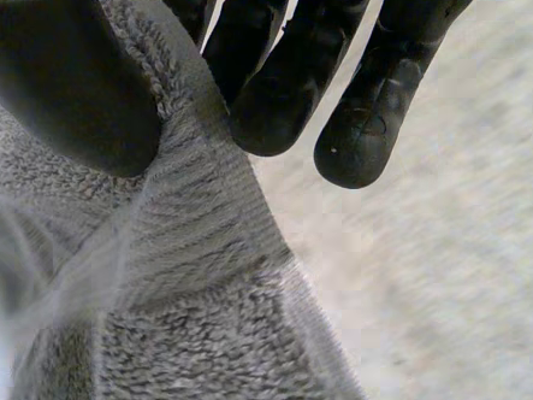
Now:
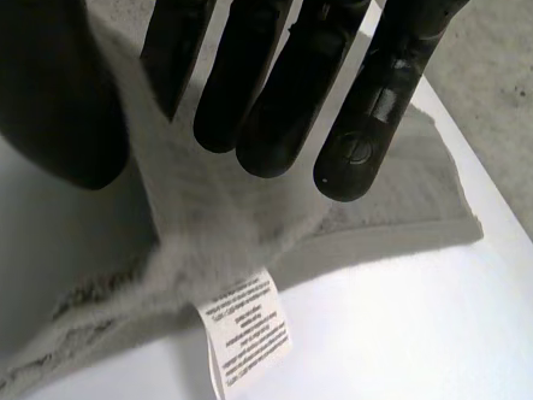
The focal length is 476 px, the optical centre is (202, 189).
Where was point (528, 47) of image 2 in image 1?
[303, 218]
